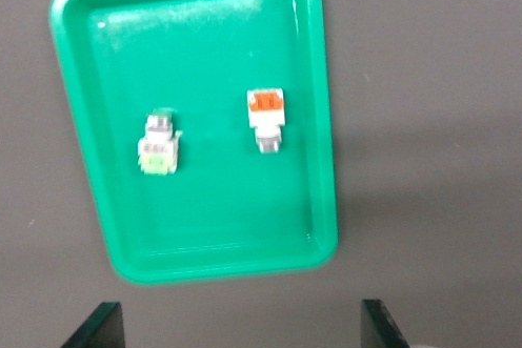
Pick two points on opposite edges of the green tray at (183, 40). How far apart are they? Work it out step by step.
True size ≈ 26.3 cm
Edges: (79, 138), (328, 108)
Size in the image = √((328 − 79)² + (138 − 108)²) = 251 px
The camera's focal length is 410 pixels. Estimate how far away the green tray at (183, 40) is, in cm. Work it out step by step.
Distance = focal length × true size / size in the image = 410 × 26.3 / 251 = 43.0 cm
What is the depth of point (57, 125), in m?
0.450
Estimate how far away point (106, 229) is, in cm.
45.8
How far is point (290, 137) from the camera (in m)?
0.457
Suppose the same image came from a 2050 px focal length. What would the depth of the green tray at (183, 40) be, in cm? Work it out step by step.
Distance = focal length × true size / size in the image = 2050 × 26.3 / 251 = 214.8 cm
